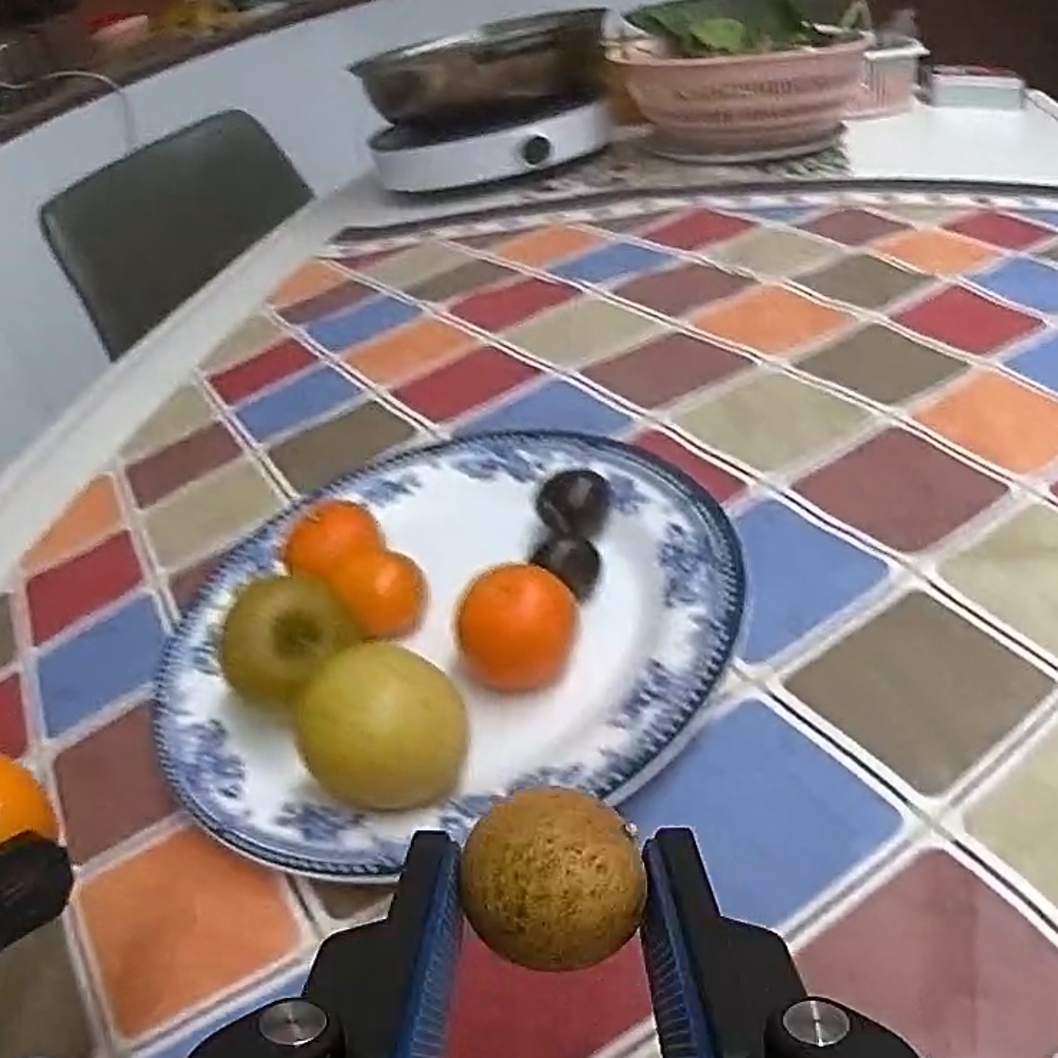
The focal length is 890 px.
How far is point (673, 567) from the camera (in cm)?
30.9
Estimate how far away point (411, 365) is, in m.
0.500
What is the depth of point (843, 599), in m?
0.293
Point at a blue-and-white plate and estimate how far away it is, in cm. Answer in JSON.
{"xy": [660, 624], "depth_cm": 29.0}
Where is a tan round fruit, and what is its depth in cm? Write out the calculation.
Pixel: (549, 871)
Opposite edges: (461, 879), (644, 879)
Apparent size = 644 - 461 = 183 px
Physical size ~ 2.4 cm
Distance = focal length * physical size / apparent size = 890 * 2.4 / 183 = 11.7 cm
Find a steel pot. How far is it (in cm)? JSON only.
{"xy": [540, 56], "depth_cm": 66.5}
